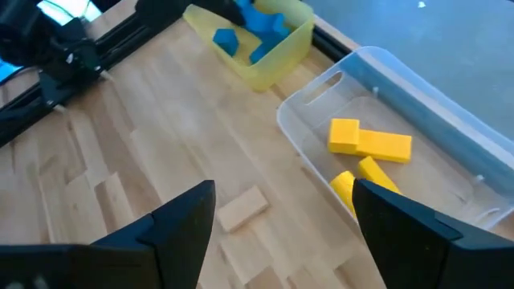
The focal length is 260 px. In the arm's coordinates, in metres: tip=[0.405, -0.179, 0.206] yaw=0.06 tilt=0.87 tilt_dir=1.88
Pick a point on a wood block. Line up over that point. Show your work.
Wood block: pixel (249, 204)
Where the gripper would land: (322, 246)
Gap right in the image ≈ -0.081 m
Gap up in the image ≈ 0.048 m
Image right, in the arm's axes = (cos(yaw), sin(yaw)) = (cos(0.06), sin(0.06)) = (0.998, 0.060)
Image up, in the arm's axes = (-sin(yaw), cos(yaw)) = (-0.060, 0.998)
Move = gap right × image right + gap up × image up = -0.081 × (0.998, 0.060) + 0.048 × (-0.060, 0.998) = (-0.084, 0.043) m
Target = tip + move = (0.405, -0.179) + (-0.084, 0.043) = (0.321, -0.136) m
Distance to move = √((-0.084)² + 0.043²) = 0.094 m
Lined up already (within 0.02 m)? 0.094 ≥ 0.02, so no
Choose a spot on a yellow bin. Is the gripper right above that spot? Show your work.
Yellow bin: pixel (263, 73)
Where the gripper would land: (322, 246)
Gap right in the image ≈ -0.056 m
Gap up in the image ≈ 0.222 m
Image right, in the arm's axes = (cos(yaw), sin(yaw)) = (cos(0.06), sin(0.06)) = (0.998, 0.060)
Image up, in the arm's axes = (-sin(yaw), cos(yaw)) = (-0.060, 0.998)
Move = gap right × image right + gap up × image up = -0.056 × (0.998, 0.060) + 0.222 × (-0.060, 0.998) = (-0.069, 0.218) m
Target = tip + move = (0.405, -0.179) + (-0.069, 0.218) = (0.336, 0.039) m
Distance to move = √((-0.069)² + 0.218²) = 0.229 m
Lined up (within 0.02 m)? 0.229 ≥ 0.02, so no
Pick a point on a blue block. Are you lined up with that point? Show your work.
Blue block: pixel (226, 38)
Where the gripper would land: (322, 246)
Gap right in the image ≈ -0.118 m
Gap up in the image ≈ 0.310 m
Image right, in the arm's axes = (cos(yaw), sin(yaw)) = (cos(0.06), sin(0.06)) = (0.998, 0.060)
Image up, in the arm's axes = (-sin(yaw), cos(yaw)) = (-0.060, 0.998)
Move = gap right × image right + gap up × image up = -0.118 × (0.998, 0.060) + 0.310 × (-0.060, 0.998) = (-0.136, 0.302) m
Target = tip + move = (0.405, -0.179) + (-0.136, 0.302) = (0.269, 0.123) m
Distance to move = √((-0.136)² + 0.302²) = 0.331 m
Lined up (within 0.02 m)? 0.331 ≥ 0.02, so no
